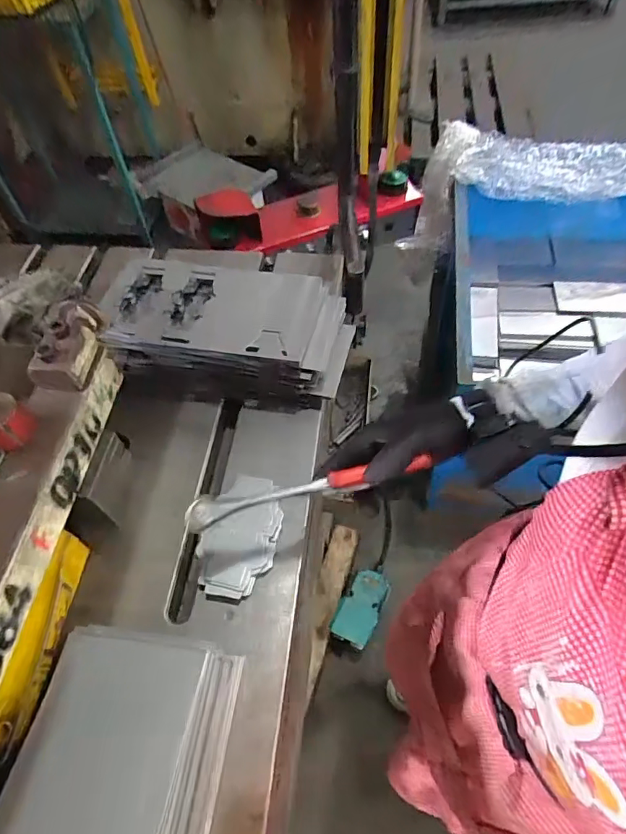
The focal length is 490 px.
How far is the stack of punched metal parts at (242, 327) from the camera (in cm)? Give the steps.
Endpoints: (100, 311), (354, 337)
Real span ≈ 32.6 cm
Span in pixels = sqrt((354 - 100)^2 + (337 - 311)^2) = 255 px
Distance = focal length * real span / span in pixels = 490 * 32.6 / 255 = 62.6 cm
